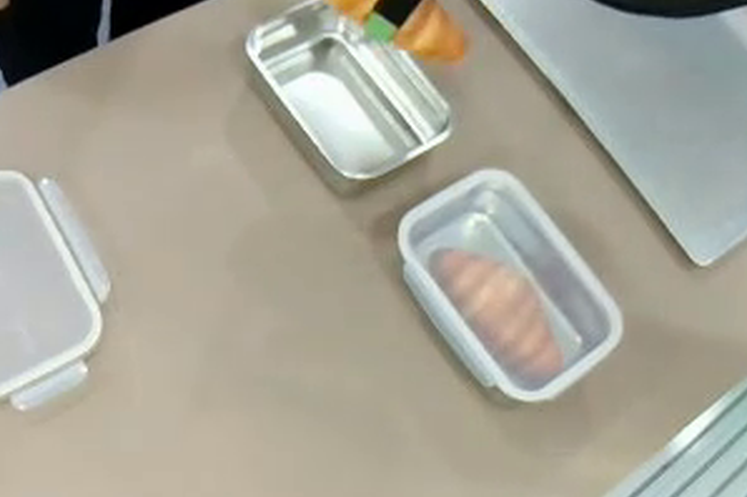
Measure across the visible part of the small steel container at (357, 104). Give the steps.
Actual size ≈ 17.9 cm
Opposite edges: (289, 13), (402, 164)
Size in pixels = √((402 − 289)² + (164 − 13)²) = 189 px
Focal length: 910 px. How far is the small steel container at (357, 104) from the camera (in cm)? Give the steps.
Depth = focal length × actual size / size in pixels = 910 × 17.9 / 189 = 86.2 cm
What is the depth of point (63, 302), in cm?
72.4
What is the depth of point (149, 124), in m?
0.802
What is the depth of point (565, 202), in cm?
85.0
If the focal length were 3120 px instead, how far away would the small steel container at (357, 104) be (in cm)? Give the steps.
Depth = focal length × actual size / size in pixels = 3120 × 17.9 / 189 = 295.5 cm
